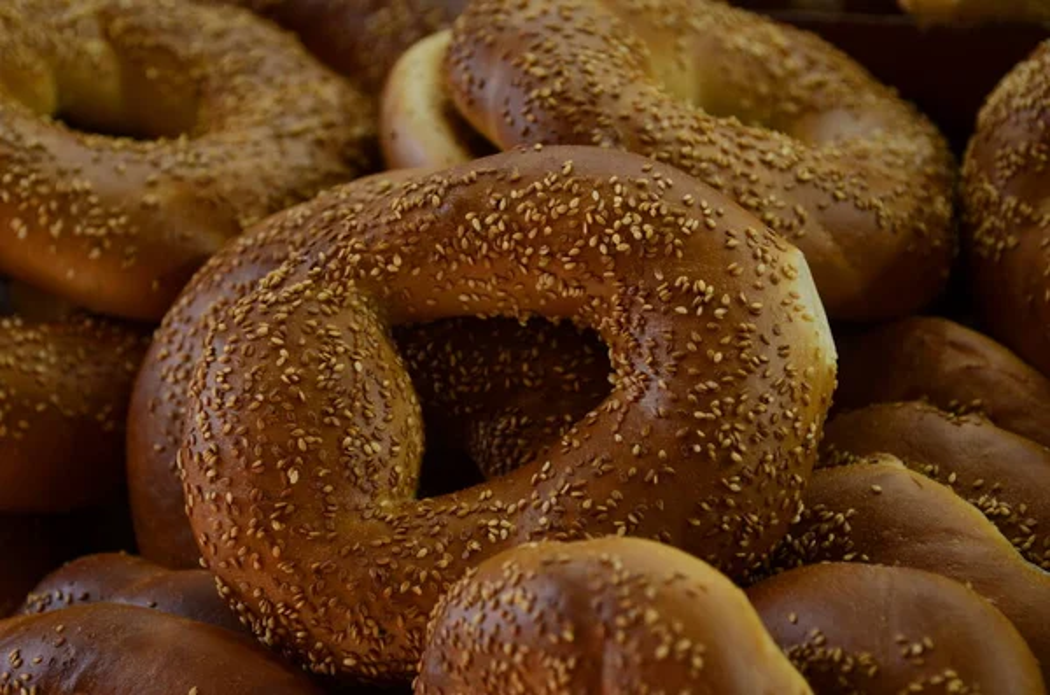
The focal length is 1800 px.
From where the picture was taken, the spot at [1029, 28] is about 20.9 in away.
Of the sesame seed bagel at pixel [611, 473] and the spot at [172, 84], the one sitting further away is the spot at [172, 84].
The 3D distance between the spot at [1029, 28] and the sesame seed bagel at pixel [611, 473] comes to 9.3 in.
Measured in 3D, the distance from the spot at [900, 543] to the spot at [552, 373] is 3.6 in.
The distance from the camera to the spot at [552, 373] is 16.6 in.
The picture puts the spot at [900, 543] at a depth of 15.0 in.
